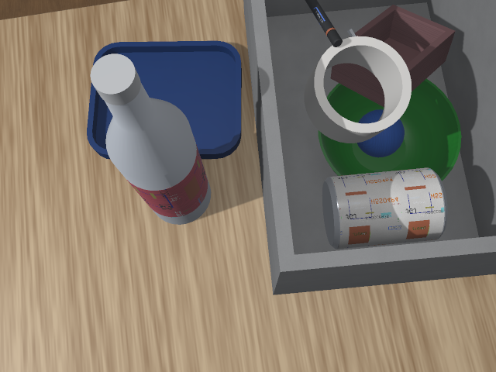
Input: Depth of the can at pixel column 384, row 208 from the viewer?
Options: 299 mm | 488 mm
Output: 488 mm
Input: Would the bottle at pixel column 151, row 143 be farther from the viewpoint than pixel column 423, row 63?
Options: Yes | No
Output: No
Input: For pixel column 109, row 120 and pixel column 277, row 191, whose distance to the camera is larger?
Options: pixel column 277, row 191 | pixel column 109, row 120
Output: pixel column 109, row 120
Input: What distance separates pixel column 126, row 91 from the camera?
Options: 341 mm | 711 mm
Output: 341 mm
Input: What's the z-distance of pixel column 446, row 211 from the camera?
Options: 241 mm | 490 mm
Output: 490 mm
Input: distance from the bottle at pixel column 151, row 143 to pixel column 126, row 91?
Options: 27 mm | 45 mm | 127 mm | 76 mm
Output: 76 mm
